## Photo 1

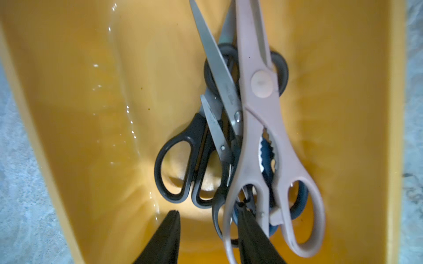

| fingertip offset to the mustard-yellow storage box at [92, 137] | 80 mm to the left; 41 mm up; 28 mm forward |
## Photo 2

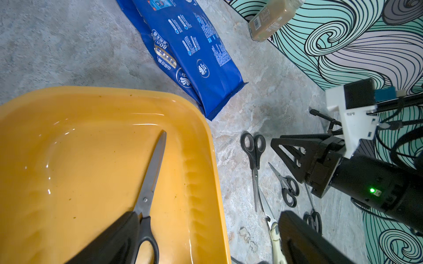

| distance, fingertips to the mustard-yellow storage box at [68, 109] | 138 mm |
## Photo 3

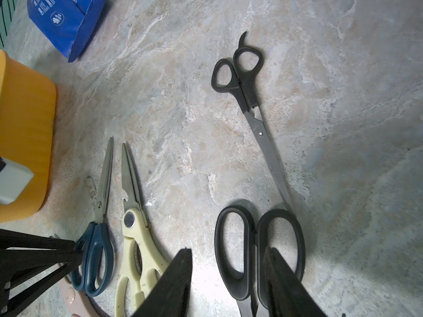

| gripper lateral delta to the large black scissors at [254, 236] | 23 mm to the right |
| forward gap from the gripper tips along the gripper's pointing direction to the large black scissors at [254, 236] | 38 mm |
